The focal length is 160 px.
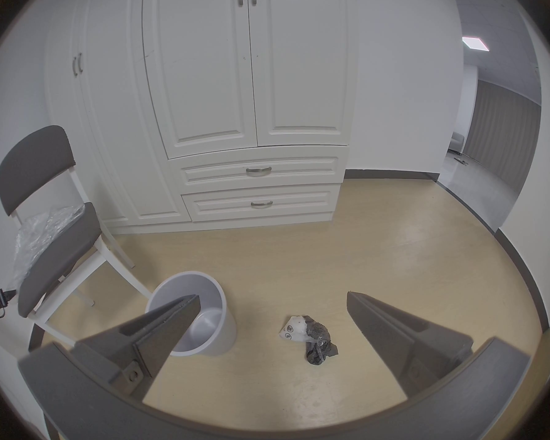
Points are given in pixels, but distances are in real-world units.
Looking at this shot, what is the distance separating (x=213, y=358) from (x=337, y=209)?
101.3cm

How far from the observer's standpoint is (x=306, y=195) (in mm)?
783

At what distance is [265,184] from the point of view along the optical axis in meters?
0.715

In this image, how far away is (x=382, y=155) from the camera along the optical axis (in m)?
1.204

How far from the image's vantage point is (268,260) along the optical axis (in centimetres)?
73.4

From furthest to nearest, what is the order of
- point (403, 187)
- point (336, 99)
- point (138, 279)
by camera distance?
point (403, 187)
point (138, 279)
point (336, 99)

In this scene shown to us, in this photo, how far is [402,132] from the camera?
105.3 centimetres

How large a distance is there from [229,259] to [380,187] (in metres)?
1.349

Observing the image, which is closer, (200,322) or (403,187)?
(200,322)

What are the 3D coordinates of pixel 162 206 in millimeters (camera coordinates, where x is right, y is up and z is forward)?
(-603, 73, 746)

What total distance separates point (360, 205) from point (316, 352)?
0.948 m

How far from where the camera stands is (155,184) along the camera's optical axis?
65.8cm

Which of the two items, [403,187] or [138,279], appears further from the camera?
[403,187]

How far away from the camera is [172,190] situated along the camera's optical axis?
27.20 inches

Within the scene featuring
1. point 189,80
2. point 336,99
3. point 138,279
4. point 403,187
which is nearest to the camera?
point 189,80

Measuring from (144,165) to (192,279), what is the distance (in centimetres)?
58.2

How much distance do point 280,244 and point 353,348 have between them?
552 millimetres

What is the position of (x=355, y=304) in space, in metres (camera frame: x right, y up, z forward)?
(0.048, -0.050, 0.084)

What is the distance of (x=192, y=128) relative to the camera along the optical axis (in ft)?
1.738

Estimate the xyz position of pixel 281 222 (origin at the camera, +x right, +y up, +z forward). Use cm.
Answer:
(3.5, -1.2, 89.6)

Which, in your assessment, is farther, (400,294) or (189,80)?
(400,294)

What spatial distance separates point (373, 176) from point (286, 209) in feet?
3.549

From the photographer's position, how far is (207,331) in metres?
0.490
